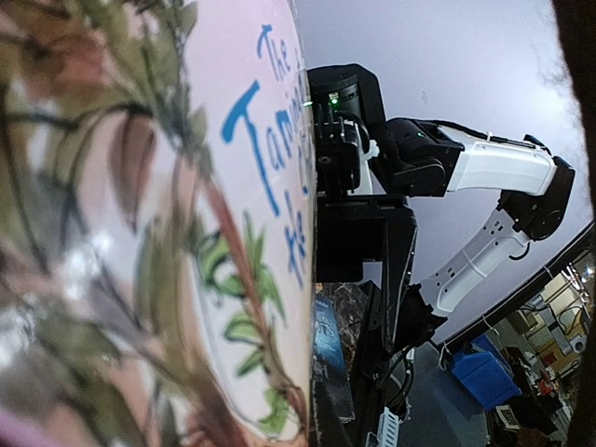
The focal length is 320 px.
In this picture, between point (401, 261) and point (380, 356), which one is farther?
point (380, 356)

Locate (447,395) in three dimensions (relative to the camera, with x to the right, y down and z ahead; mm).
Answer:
(370, 401, 615)

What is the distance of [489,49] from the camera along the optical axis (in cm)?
51.9

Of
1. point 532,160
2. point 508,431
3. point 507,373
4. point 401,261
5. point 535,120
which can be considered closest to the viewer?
point 401,261

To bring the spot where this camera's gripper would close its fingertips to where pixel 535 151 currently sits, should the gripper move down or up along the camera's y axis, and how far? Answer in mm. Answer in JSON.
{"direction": "up", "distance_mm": 144}

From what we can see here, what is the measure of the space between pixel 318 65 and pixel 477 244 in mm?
501

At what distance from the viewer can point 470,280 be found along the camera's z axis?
426 mm

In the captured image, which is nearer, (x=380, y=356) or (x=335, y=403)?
(x=335, y=403)

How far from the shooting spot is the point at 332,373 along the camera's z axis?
41.0cm

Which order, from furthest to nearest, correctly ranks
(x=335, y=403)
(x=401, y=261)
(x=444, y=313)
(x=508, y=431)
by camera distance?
(x=508, y=431) → (x=444, y=313) → (x=335, y=403) → (x=401, y=261)

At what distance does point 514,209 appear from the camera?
0.371 meters

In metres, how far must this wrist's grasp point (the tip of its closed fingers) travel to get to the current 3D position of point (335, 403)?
0.339

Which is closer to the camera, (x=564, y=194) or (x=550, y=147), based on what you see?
(x=564, y=194)

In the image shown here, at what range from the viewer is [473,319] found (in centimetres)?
69.9

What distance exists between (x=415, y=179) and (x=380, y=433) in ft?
1.267

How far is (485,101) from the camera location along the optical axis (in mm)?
558

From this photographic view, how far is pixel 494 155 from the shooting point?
0.930 ft

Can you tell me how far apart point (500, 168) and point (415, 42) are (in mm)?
431

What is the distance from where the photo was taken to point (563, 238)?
561 millimetres

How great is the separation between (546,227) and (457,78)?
38.5 cm

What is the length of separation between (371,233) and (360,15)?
61.8 cm

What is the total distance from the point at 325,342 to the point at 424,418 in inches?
11.31

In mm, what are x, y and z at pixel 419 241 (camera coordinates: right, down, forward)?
(306, 41, 713)

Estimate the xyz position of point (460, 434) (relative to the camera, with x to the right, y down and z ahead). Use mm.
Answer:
(380, 467, 534)

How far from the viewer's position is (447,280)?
451 mm

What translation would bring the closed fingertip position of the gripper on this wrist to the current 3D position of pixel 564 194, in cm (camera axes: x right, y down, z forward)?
(35.1, -9.3, 21.1)
